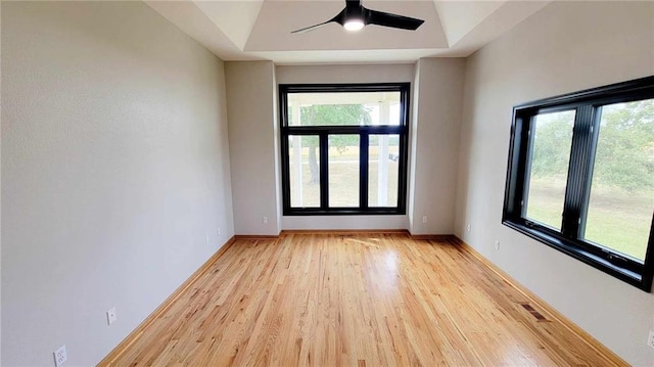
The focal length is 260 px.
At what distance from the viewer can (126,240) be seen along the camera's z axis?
2.00 metres

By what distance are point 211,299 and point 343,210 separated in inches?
97.3

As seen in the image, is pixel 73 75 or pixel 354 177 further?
pixel 354 177

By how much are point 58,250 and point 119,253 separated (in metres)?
0.46

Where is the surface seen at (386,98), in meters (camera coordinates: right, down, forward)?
(0.96, -1.37, 4.23)

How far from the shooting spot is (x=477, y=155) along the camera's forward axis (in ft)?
11.5

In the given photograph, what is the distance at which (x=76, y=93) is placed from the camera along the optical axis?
5.24ft

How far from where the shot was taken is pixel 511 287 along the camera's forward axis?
2.73 meters

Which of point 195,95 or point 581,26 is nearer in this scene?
point 581,26

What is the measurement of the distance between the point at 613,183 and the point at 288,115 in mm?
3781

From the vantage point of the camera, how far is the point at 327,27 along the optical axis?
3.21m

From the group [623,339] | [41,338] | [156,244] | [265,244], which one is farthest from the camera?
[265,244]

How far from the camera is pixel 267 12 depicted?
3129 mm

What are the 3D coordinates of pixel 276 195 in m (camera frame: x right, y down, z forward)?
(-0.80, 0.19, 4.14)

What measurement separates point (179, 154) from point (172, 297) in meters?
1.42

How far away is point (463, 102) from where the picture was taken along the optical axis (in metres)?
3.84

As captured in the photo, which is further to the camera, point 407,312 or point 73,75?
point 407,312

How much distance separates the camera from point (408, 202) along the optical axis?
14.3ft

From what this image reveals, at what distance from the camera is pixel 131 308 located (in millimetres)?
2059

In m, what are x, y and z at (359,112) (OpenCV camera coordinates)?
(0.52, -1.14, 4.23)

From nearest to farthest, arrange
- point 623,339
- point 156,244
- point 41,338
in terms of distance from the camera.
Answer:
point 41,338 < point 623,339 < point 156,244

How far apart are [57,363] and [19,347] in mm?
274

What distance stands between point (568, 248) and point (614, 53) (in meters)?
1.45
